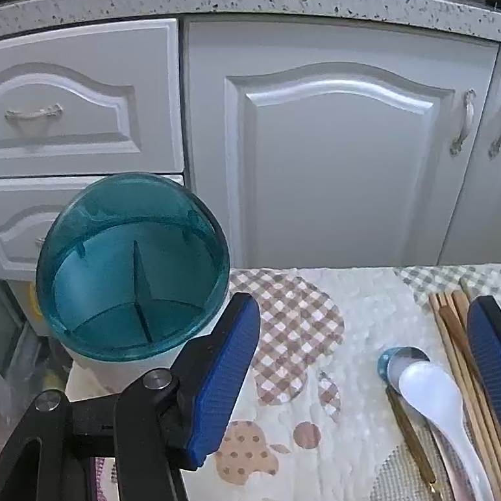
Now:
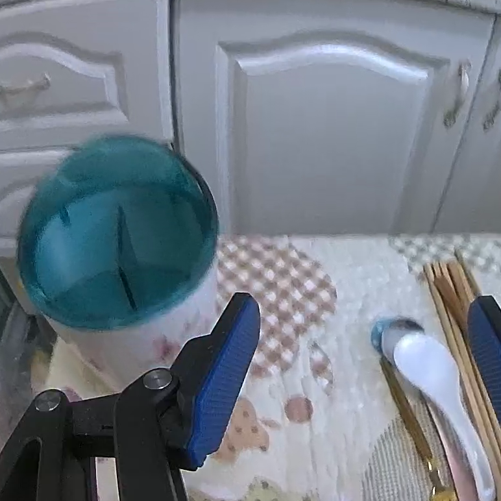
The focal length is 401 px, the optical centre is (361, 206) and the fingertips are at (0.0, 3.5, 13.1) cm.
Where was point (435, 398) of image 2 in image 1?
[439, 426]
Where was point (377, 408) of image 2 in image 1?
[383, 435]
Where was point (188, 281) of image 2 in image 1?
[202, 315]
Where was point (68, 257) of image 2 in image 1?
[86, 289]
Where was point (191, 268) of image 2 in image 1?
[205, 302]
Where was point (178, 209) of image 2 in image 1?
[191, 245]
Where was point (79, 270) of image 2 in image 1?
[97, 303]
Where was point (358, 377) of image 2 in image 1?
[365, 405]
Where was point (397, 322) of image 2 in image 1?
[403, 352]
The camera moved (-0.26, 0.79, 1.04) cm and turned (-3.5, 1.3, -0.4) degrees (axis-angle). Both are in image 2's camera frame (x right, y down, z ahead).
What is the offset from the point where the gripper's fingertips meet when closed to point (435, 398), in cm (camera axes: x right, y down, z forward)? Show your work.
Same point in image 1: (439, 426)
Lens distortion: too large to triangulate
Depth ≈ 25.5 cm
Right of the camera ≈ 5.2 cm
Down from the camera ≈ 13.5 cm
Offset = (right, down, depth) − fingertips = (5.2, 13.5, 25.5) − (0.0, 3.5, 13.1) = (5.2, 10.0, 12.4) cm
Is that point where the fingertips would close? no
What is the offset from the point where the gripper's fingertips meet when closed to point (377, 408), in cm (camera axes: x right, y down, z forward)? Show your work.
Same point in image 1: (383, 435)
Lens distortion: too large to triangulate
Depth ≈ 25.3 cm
Right of the camera ≈ 1.1 cm
Down from the camera ≈ 14.0 cm
Offset = (right, down, depth) − fingertips = (1.1, 14.0, 25.3) − (0.0, 3.5, 13.1) = (1.1, 10.5, 12.2) cm
Is that point where the fingertips would close? no
